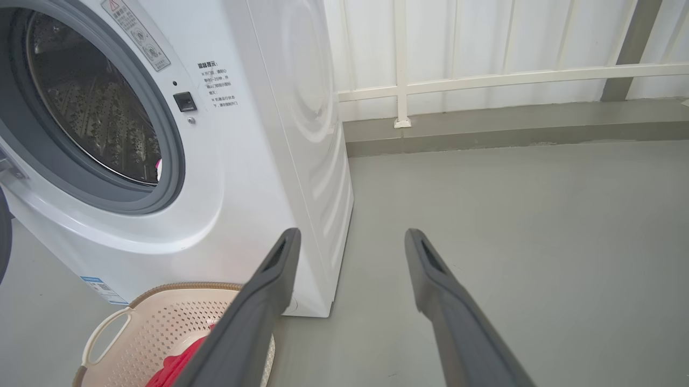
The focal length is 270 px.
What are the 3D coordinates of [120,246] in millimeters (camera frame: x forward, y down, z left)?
(508, 61, 436)

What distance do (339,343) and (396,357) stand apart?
116 millimetres

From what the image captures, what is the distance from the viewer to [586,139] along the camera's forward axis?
3.243 ft

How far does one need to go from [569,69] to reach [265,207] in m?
1.31

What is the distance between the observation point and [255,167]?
343 mm

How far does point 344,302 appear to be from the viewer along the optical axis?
0.62 m

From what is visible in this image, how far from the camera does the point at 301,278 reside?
1.574ft

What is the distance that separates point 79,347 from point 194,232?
518mm

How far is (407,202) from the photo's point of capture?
0.88 meters

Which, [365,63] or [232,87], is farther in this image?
[365,63]

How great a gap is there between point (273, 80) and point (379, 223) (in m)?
0.56

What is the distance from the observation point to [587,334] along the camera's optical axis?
0.47m

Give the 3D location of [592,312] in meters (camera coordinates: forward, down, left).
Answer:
(0.502, 0.193, -0.495)

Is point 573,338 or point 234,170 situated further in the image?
point 573,338

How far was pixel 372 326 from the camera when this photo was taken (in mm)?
560

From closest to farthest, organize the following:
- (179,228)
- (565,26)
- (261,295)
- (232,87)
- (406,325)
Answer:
(261,295), (232,87), (179,228), (406,325), (565,26)

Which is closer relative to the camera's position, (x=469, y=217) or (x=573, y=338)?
(x=573, y=338)

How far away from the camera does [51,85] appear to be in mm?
468

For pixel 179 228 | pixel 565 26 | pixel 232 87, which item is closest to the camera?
pixel 232 87

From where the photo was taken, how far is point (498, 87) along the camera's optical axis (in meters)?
1.21

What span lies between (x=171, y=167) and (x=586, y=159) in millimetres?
1243

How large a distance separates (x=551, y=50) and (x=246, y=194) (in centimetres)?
129.4

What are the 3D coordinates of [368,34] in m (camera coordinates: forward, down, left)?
(1.095, -0.763, -0.106)
